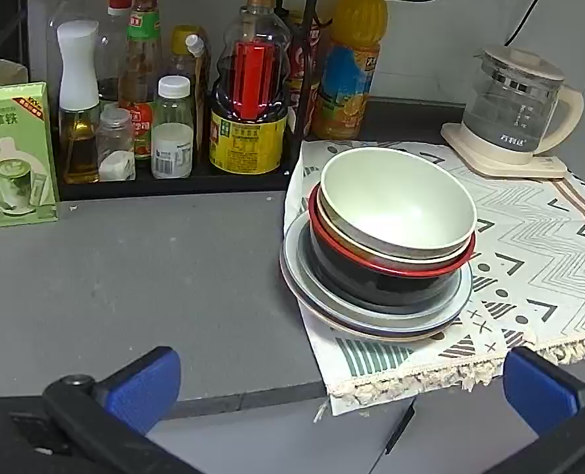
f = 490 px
Depth-wise, of the point at (96,472) and the point at (486,150), the nearer is the point at (96,472).
Depth-wise, of the point at (313,273) and the point at (547,171), the nearer is the point at (313,273).
Depth-wise, of the point at (546,117) and the point at (97,359), the nearer is the point at (97,359).
As the crow flies, the point at (454,469) to the point at (96,472) is 79.6 cm.
The vector from the point at (313,273) to the point at (97,359) has a length of 21.4 cm.
